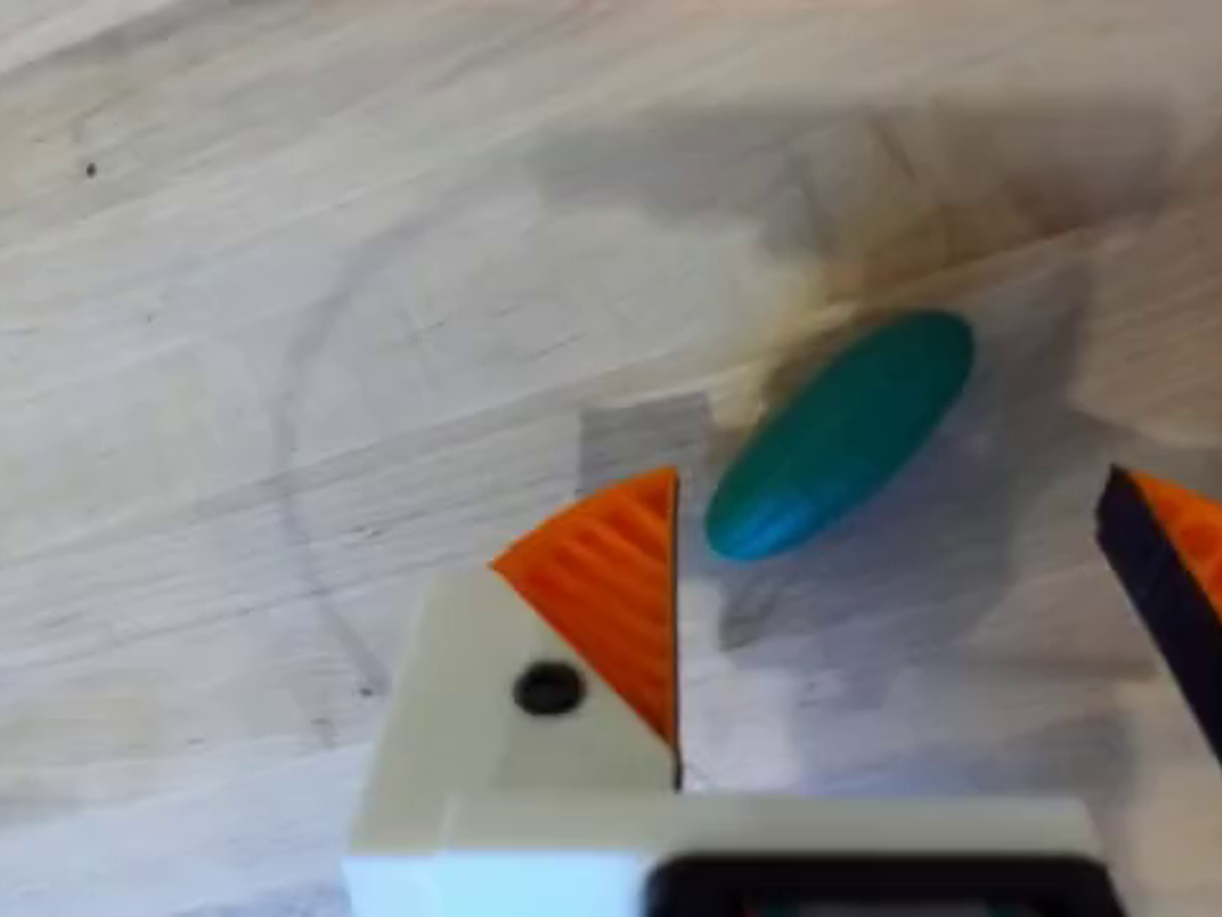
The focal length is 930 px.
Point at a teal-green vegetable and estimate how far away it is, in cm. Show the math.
Position in the image: (843, 436)
Edges: (711, 548), (966, 322)
Span in the image = √((966 - 711)² + (548 - 322)²) = 341 px
Real span ≈ 8.9 cm
Distance = focal length × real span / span in the image = 930 × 8.9 / 341 = 24.3 cm
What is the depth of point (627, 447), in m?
0.27
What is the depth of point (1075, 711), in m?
0.27
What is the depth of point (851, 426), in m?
0.23
